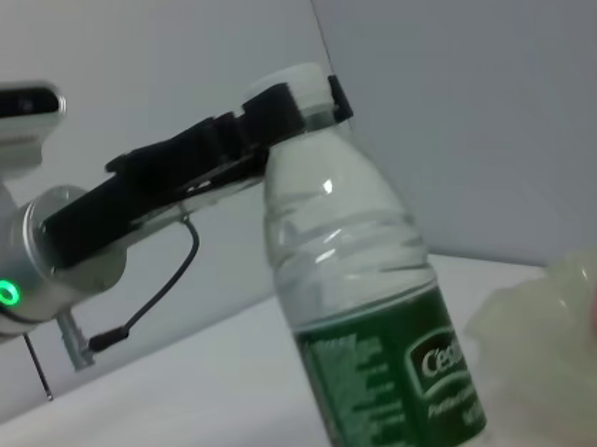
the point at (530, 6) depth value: 64.8cm
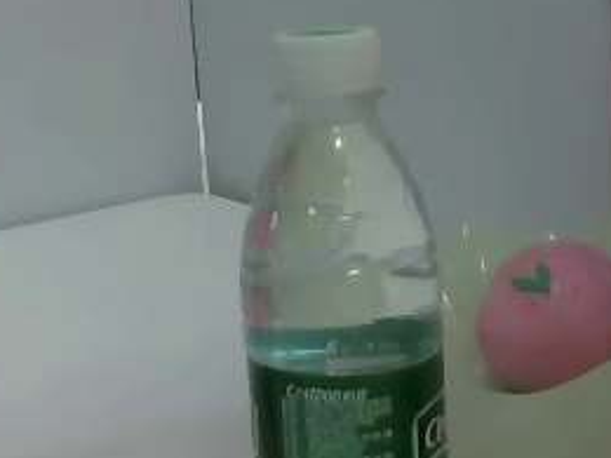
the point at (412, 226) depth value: 41.7cm
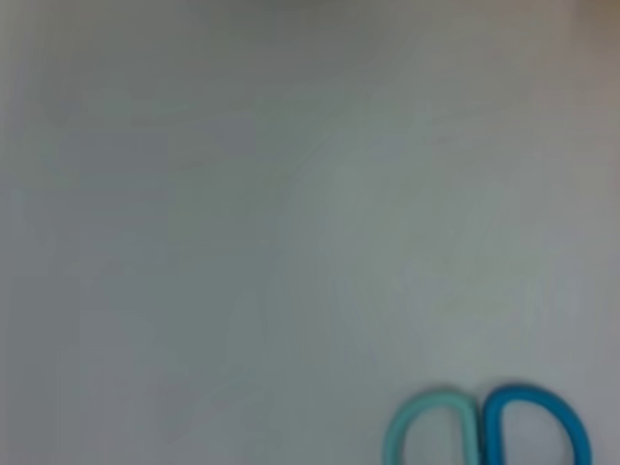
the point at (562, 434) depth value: 20.9cm
